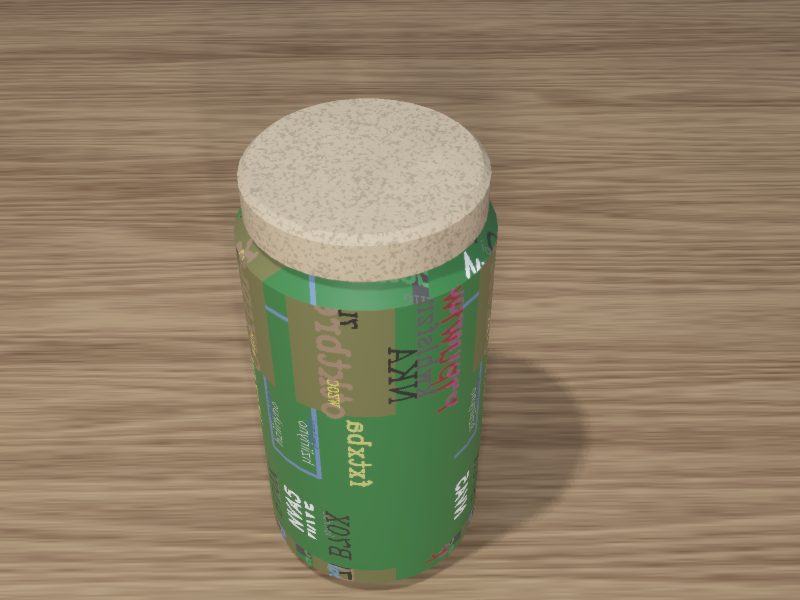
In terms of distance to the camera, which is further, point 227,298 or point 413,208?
point 227,298

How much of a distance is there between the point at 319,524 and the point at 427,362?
79 mm

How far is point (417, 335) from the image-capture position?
25.1 centimetres

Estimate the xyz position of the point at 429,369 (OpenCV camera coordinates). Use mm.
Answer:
(8, 19, 261)

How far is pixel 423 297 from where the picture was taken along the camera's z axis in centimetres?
24.4

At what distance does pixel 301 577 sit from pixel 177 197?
230 mm

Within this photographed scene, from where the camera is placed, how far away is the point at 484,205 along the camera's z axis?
24.9 centimetres

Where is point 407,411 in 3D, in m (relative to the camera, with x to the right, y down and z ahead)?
(0.002, 0.031, 0.269)

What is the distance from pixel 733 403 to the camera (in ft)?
1.278

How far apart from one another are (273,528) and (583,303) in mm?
172

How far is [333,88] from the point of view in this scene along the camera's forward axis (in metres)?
0.571

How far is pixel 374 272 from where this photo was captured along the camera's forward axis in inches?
9.32

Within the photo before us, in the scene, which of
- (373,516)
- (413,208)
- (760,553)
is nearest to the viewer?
(413,208)

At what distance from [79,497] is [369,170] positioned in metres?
0.184

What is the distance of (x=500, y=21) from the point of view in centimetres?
63.4

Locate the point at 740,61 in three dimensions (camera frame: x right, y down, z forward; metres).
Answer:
(0.206, -0.145, 0.595)

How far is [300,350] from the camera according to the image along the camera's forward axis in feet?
0.841

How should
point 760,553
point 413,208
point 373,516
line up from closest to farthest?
1. point 413,208
2. point 373,516
3. point 760,553

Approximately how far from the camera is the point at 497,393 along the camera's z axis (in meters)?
0.394

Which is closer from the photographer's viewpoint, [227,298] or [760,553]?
[760,553]

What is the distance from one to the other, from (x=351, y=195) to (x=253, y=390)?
0.560 ft

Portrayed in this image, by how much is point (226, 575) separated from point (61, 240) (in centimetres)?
20.8
